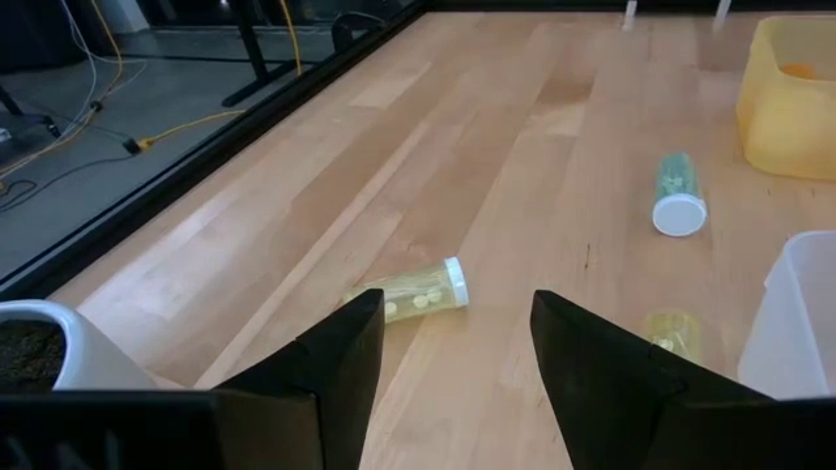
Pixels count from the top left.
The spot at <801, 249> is 3 in above the table.
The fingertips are 4 in off the table.
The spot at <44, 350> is 3 in above the table.
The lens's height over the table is 7 in.
